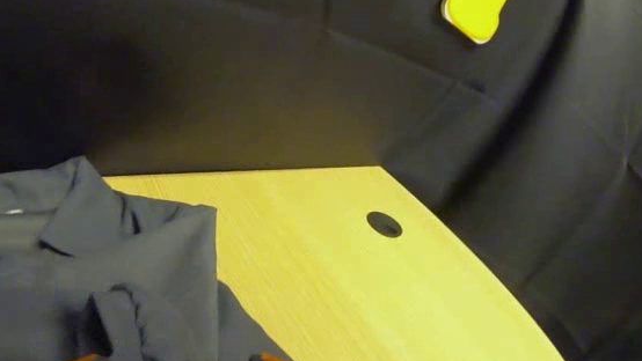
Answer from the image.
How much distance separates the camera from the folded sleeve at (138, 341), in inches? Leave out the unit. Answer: 6.0
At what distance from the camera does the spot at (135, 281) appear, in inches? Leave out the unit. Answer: 10.3
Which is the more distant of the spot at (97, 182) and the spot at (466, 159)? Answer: spot at (466, 159)
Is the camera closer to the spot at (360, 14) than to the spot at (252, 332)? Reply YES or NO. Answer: NO
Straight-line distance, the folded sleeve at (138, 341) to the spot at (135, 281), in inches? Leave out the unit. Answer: 5.0
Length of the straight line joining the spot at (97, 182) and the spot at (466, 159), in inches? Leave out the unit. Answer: 28.0
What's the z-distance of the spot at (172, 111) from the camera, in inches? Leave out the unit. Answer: 12.1
